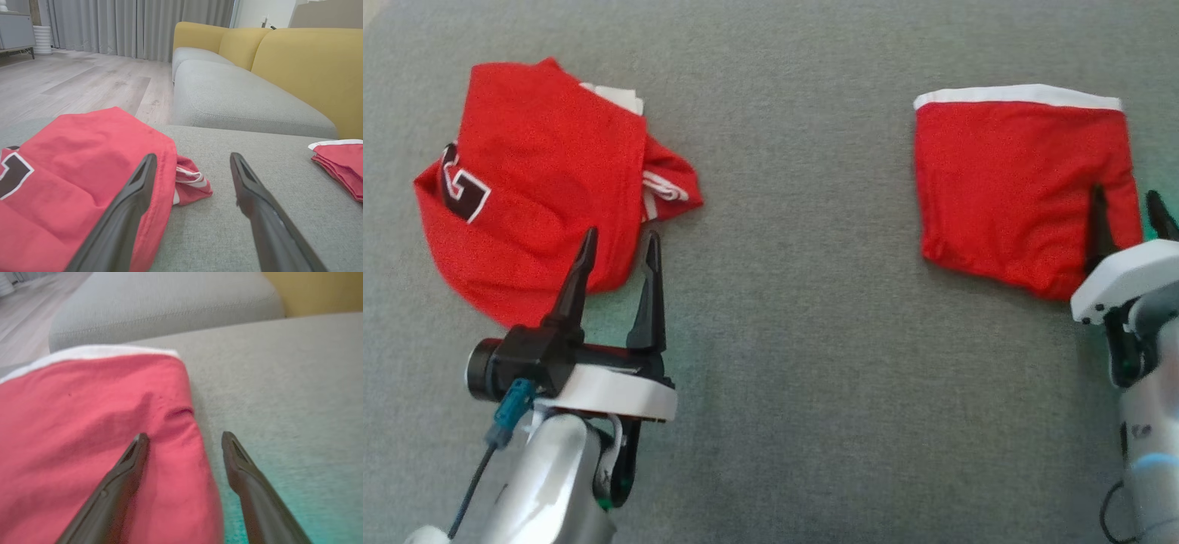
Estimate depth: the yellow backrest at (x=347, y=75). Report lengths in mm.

668

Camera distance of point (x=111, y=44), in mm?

3231

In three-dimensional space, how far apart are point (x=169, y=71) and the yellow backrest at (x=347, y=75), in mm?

2268

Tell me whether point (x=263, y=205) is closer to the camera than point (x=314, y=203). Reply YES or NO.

YES

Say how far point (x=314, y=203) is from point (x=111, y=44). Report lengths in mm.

3686

